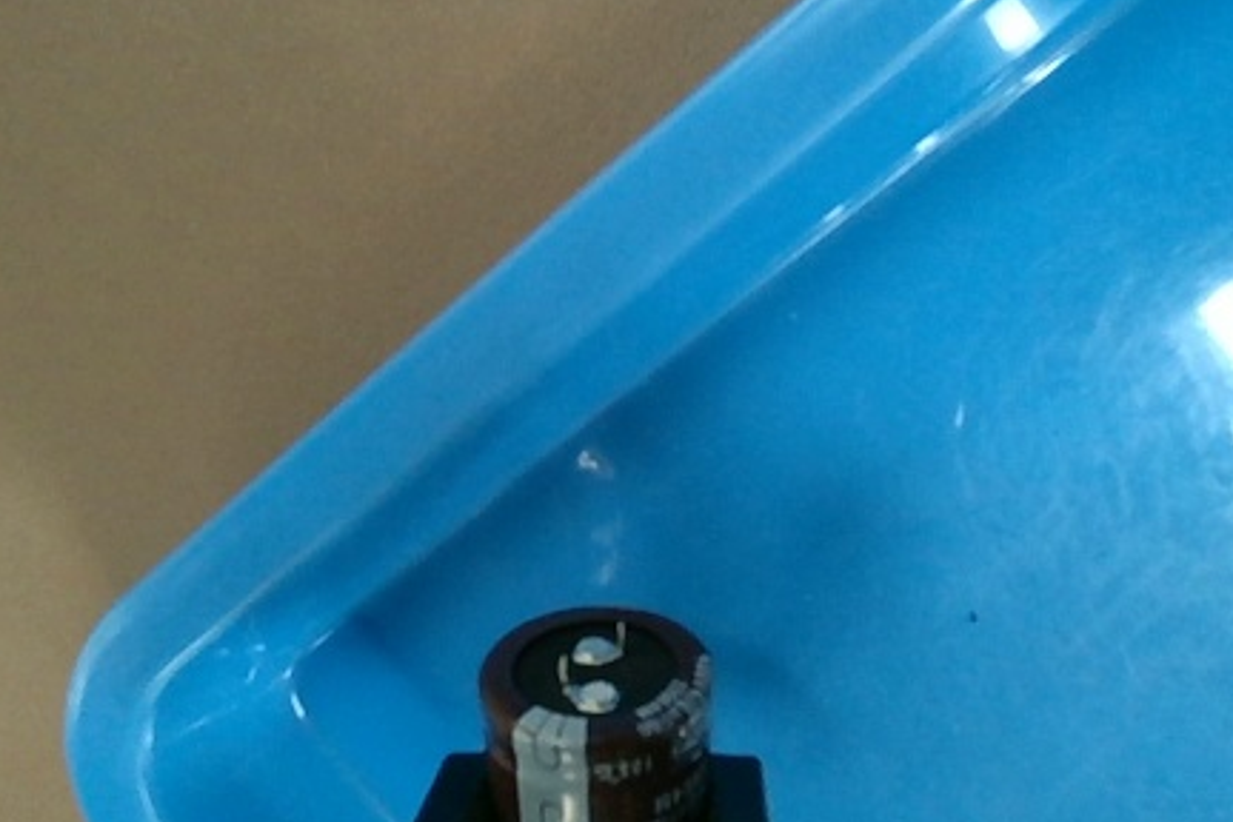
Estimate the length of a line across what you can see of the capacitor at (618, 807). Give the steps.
True span ≈ 2.6 cm
Edges: (498, 807), (706, 807)
Span in the image = 706 - 498 = 208 px
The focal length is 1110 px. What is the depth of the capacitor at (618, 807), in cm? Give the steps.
Distance from the camera = focal length · true span / span in the image = 1110 · 2.6 / 208 = 13.9 cm
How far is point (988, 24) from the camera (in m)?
0.126
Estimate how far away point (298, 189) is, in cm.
17.4
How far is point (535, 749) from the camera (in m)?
0.129
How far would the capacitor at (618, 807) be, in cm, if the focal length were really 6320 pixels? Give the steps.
Distance from the camera = focal length · true span / span in the image = 6320 · 2.6 / 208 = 79.0 cm
